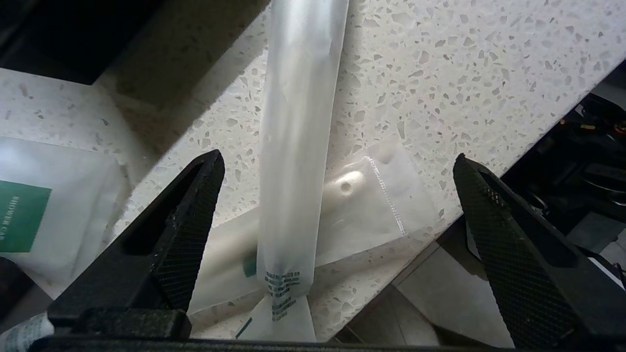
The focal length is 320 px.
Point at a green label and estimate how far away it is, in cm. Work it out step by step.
Position in the image: (29, 215)
Opposite edges: (25, 184), (25, 252)
Span in pixels = 252 - 184 = 68 px
Real span ≈ 2.9 cm
Depth = focal length * real span / span in pixels = 320 * 2.9 / 68 = 13.6 cm
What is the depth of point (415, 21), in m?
0.14
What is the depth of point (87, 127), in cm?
15.7
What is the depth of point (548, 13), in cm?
13.9
